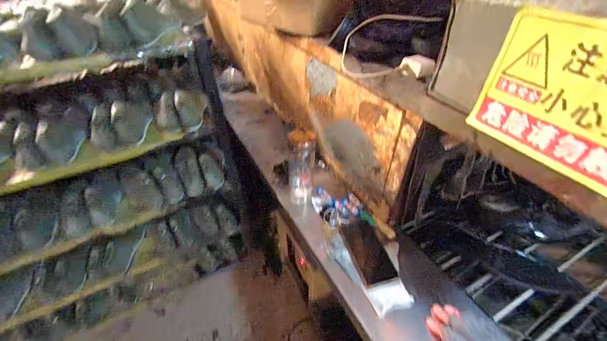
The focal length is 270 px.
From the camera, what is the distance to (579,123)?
11.51 inches

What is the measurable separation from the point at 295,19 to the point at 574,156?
65.5 centimetres

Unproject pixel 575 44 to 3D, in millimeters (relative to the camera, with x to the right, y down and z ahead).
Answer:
(274, -127, 274)

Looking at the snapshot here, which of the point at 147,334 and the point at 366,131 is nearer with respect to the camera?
the point at 366,131

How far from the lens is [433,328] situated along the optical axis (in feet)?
1.631

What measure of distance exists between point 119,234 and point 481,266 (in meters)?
1.063

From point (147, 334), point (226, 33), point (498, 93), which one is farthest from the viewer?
point (226, 33)

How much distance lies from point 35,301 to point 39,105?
0.650 meters

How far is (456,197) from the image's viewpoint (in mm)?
683

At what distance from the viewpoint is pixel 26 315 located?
866mm

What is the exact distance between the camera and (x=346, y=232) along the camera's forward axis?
657 mm

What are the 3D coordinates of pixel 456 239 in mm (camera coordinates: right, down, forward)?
(394, 176, 700)

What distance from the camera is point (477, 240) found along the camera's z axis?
0.683 m

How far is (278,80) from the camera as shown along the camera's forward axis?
3.225ft

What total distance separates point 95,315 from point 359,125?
3.776ft

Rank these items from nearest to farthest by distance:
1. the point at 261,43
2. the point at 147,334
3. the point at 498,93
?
1. the point at 498,93
2. the point at 261,43
3. the point at 147,334

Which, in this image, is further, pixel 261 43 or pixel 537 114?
pixel 261 43

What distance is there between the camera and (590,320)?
2.683 ft

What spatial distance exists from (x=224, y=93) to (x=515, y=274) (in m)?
1.168

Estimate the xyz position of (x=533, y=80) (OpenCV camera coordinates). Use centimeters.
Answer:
(26.8, -10.5, 31.7)

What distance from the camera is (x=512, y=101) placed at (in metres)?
0.344

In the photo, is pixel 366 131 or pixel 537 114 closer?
pixel 537 114

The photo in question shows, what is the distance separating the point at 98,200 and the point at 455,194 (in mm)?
1025
